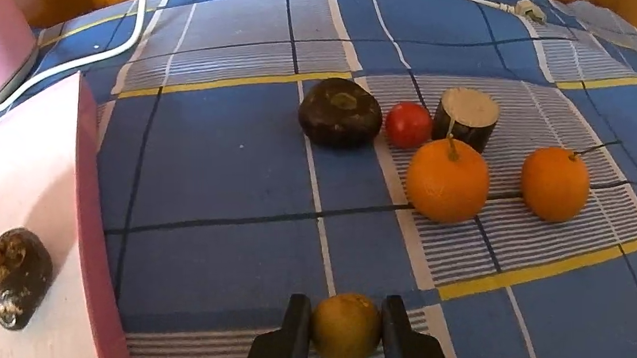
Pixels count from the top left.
Grasp planning: width of the small red fruit, in centimetres?
Answer:
2.4
I need to know which of the tray and the small red fruit is farther from the camera.
Answer:
small red fruit
